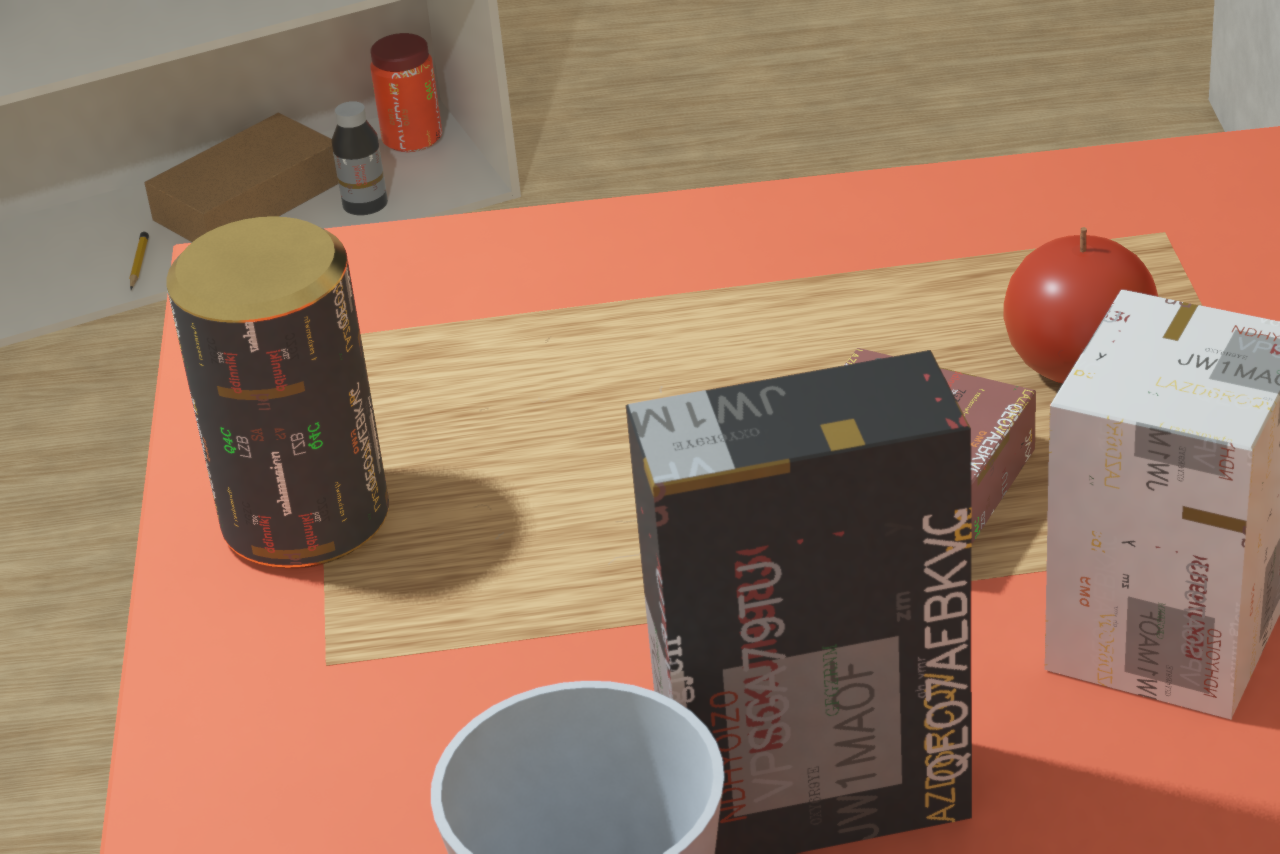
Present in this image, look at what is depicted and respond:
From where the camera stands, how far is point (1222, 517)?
2.779ft

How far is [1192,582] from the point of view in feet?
2.849

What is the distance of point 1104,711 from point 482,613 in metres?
0.230

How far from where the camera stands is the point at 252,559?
99.9cm

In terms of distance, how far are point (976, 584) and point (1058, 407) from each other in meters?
0.129

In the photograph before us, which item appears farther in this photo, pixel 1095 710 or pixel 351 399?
pixel 351 399

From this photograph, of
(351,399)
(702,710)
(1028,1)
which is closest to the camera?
(702,710)

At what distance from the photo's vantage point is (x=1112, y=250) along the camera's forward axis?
1033 millimetres

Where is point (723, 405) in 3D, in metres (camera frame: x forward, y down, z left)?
(0.789, -0.006, -0.025)

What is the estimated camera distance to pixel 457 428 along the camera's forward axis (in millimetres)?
1065

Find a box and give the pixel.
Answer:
[815,595]

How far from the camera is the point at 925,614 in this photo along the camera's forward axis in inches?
31.92

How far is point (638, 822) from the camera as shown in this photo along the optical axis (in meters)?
0.823

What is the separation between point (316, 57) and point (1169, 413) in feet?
6.704

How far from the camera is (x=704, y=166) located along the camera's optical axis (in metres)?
2.735

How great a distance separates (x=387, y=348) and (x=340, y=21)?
171.6 centimetres

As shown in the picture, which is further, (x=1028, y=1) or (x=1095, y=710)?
(x=1028, y=1)

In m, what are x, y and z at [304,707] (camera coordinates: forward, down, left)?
(0.938, 0.100, 0.120)
